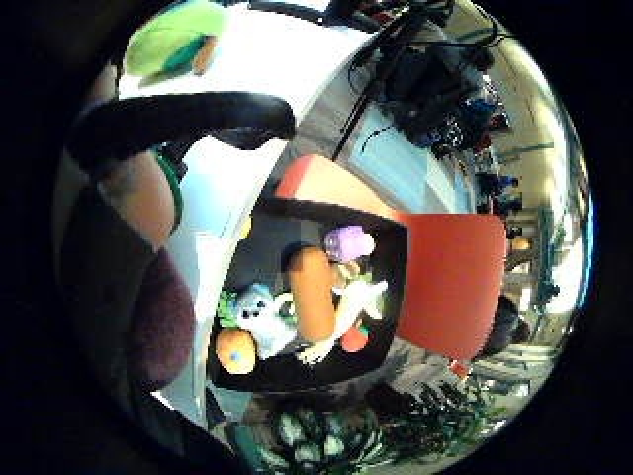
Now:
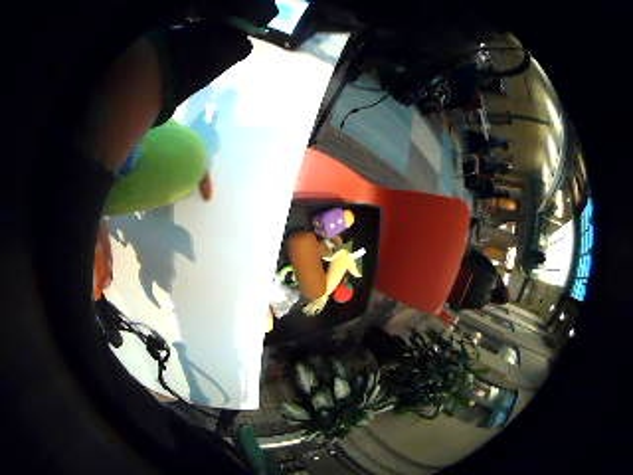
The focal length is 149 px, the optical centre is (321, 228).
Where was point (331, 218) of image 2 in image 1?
[349, 235]
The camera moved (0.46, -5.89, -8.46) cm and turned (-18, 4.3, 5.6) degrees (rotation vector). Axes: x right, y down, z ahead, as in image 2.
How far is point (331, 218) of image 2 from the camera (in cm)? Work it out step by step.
Match in image 1: (349, 235)
Lens distortion: small
Without the rotation = (349, 235) rotated by (18, -4.3, -5.6) degrees = (337, 185)
Parallax in y = 185 − 218 = -33 px
Pixels from centre = 185 − 228 = -43 px
Depth = (focal length × move down − pixels from centre × move ahead) / parallax = (149 × (-5.89) − (-43) × (-8.46)) / (-33) = (-877.61 − 363.78) / (-33) = -1241.39 / (-33) = 37.6 cm
